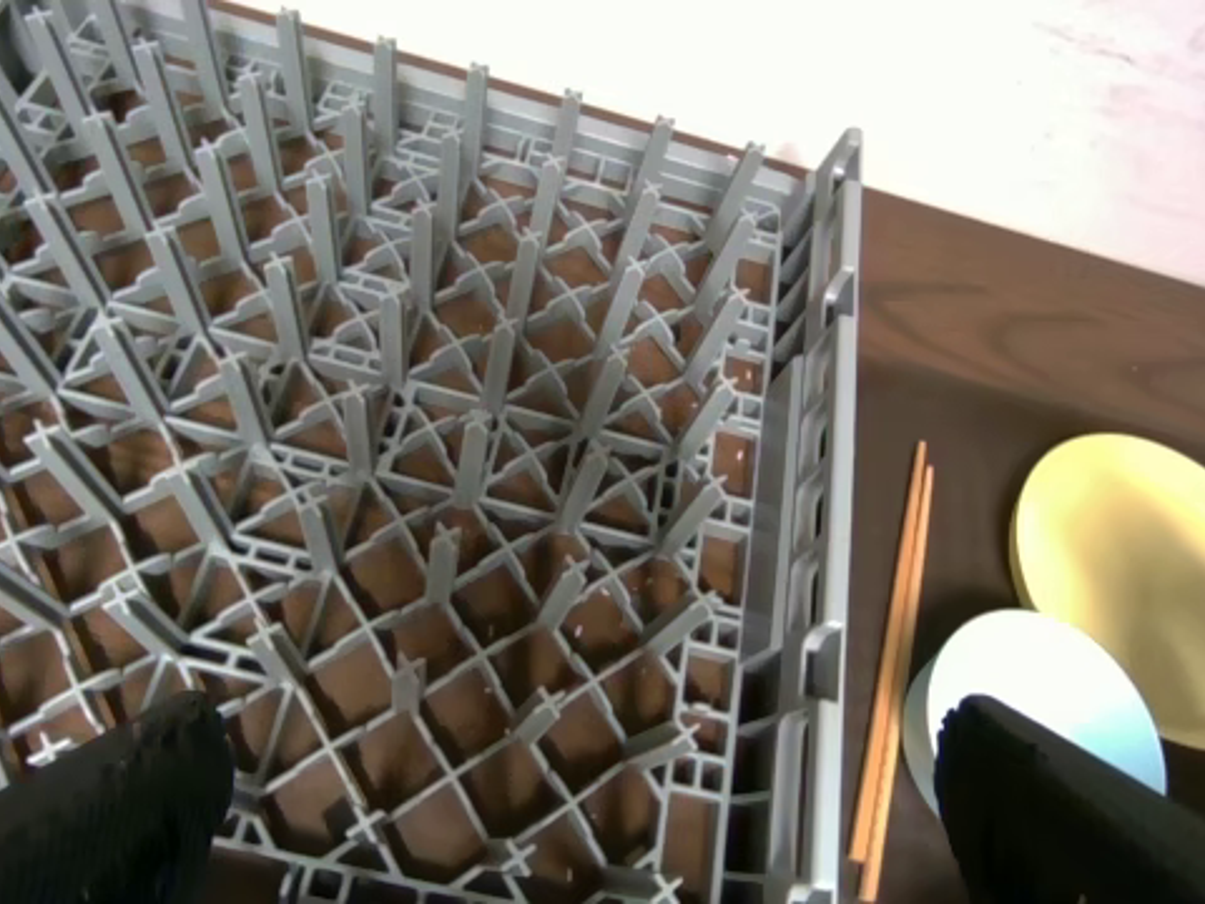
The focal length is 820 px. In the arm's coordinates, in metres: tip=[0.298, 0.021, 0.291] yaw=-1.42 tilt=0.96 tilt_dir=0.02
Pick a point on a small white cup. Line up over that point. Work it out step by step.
Small white cup: pixel (1015, 656)
Going straight down, the gripper lands at: (437, 843)
Offset right in the picture ≈ 0.275 m
Offset up in the picture ≈ 0.088 m
Picture right, in the arm's axes = (cos(yaw), sin(yaw)) = (cos(-1.42), sin(-1.42)) = (0.150, -0.989)
Picture up, in the arm's axes = (-sin(yaw), cos(yaw)) = (0.989, 0.150)
Move = offset right * picture right + offset up * picture up = 0.275 * (0.150, -0.989) + 0.088 * (0.989, 0.150) = (0.128, -0.259) m
Target = tip + move = (0.298, 0.021) + (0.128, -0.259) = (0.426, -0.238) m
Distance to move = sqrt(0.128^2 + (-0.259)^2) = 0.289 m
Lined up to begin with (within 0.02 m)? 0.289 >= 0.02, so no
